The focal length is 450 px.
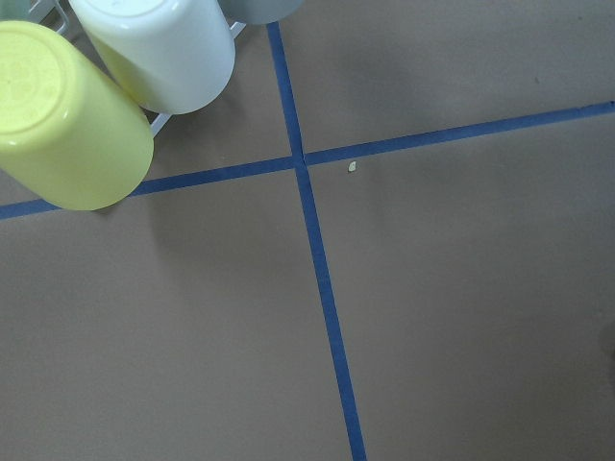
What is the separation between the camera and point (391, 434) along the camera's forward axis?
1.057 ft

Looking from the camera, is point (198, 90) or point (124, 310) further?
point (124, 310)

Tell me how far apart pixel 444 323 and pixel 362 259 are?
0.077 meters

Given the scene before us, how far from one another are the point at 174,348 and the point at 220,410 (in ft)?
0.181

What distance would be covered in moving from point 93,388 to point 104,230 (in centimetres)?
11.2

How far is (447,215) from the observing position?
346 millimetres

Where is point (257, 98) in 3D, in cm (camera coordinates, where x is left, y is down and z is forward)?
(4.0, -10.5, 34.8)

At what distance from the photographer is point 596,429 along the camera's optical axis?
0.332m

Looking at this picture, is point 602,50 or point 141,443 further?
point 602,50

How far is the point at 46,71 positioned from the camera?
180 mm

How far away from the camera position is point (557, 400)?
1.092 ft

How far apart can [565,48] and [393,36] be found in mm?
145

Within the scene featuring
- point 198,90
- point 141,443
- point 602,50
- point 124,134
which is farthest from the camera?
point 602,50

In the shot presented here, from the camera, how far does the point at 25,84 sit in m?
0.179

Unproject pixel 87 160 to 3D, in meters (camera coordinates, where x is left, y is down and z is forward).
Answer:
(0.102, -0.033, 0.207)

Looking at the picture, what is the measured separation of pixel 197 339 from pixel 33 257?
0.132 m

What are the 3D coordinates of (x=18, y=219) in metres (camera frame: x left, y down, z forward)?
(0.210, -0.010, 0.324)

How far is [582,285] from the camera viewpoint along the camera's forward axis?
0.345 metres

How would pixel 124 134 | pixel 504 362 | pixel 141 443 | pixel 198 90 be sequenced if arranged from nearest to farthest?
pixel 124 134, pixel 198 90, pixel 141 443, pixel 504 362

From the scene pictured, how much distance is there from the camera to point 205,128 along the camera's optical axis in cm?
34.2

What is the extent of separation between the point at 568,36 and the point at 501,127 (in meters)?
0.103

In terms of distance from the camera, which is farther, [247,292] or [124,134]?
[247,292]

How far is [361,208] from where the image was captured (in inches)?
13.47
